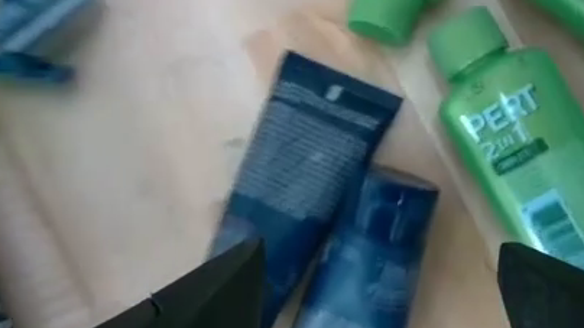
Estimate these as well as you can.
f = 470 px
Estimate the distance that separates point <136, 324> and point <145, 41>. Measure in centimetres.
About 14 centimetres.
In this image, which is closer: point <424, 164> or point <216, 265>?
Point <216, 265>.
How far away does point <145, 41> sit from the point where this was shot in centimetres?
About 18 centimetres.
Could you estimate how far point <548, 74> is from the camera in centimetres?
About 13 centimetres.
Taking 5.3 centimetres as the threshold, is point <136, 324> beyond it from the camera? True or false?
True.
